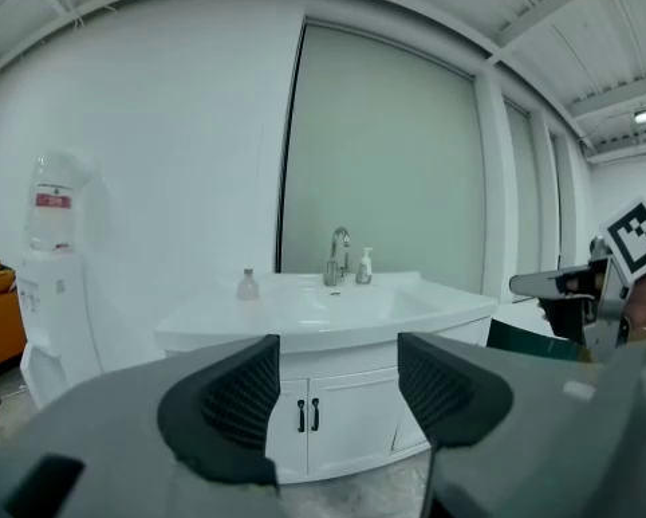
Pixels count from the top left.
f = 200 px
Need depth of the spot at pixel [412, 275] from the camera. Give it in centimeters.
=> Maybe 102.0 cm.
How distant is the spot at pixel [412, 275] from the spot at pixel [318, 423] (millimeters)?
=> Roughly 815 mm in a straight line.
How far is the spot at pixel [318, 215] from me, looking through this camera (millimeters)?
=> 1053 mm or so.
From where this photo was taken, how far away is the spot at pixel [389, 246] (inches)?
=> I'd estimate 45.0 in.
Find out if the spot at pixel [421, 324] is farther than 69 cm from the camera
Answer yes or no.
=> no
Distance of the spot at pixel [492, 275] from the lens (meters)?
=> Around 1.267 m.
